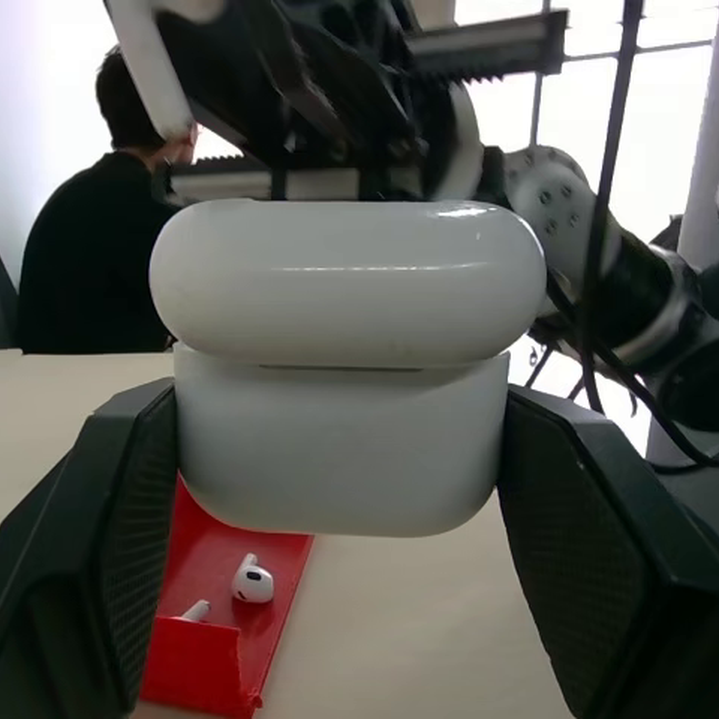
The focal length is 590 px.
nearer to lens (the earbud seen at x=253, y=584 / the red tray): red tray
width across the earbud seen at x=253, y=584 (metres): 0.017
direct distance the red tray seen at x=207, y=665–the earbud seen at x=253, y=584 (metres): 0.063
